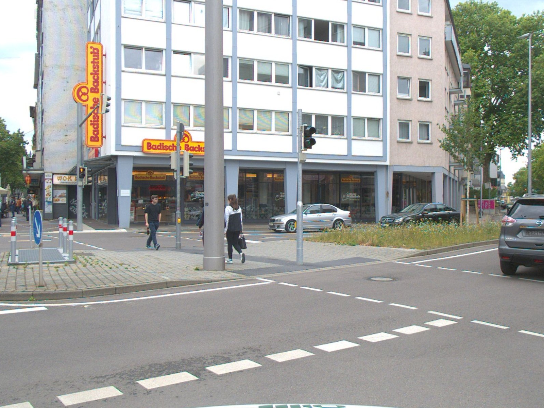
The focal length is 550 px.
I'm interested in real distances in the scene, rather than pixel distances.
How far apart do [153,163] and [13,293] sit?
22.1 meters

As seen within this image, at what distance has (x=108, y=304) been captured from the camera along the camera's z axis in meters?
8.46

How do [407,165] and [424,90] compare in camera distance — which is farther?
[424,90]

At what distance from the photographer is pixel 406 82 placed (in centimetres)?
4053

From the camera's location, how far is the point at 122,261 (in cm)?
1400

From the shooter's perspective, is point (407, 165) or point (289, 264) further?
point (407, 165)

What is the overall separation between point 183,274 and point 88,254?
5620 mm

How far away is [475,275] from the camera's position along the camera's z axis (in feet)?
38.3

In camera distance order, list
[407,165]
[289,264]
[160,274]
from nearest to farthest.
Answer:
[160,274] < [289,264] < [407,165]

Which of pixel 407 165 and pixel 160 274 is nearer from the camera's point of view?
pixel 160 274

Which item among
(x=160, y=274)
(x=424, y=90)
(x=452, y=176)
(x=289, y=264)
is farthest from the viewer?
(x=452, y=176)

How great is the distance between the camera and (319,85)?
113 feet

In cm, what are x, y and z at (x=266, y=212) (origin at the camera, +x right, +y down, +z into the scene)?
(-37, 53, 3663)

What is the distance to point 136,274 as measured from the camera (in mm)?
11263

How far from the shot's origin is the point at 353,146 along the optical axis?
1387 inches

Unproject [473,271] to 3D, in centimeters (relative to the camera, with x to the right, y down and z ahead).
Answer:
(450, 143, 1226)

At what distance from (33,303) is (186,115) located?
23388 millimetres

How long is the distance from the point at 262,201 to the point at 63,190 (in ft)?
52.1

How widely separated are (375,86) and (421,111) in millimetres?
4103

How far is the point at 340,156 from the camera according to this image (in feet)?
114

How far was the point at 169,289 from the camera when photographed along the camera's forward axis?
9.88 m

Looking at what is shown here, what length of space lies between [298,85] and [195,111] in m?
6.80

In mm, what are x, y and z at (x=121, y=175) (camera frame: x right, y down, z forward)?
(-8153, -1473, 29745)
